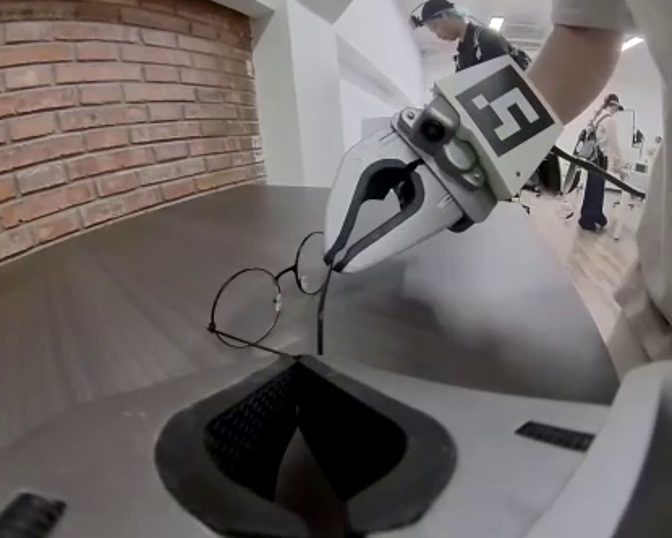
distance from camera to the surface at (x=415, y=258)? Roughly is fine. 11 in
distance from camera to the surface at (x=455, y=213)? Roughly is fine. 7 in
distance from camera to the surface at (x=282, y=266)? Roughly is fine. 10 in
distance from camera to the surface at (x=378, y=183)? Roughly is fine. 8 in
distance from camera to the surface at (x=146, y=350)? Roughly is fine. 6 in
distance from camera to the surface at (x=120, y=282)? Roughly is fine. 9 in
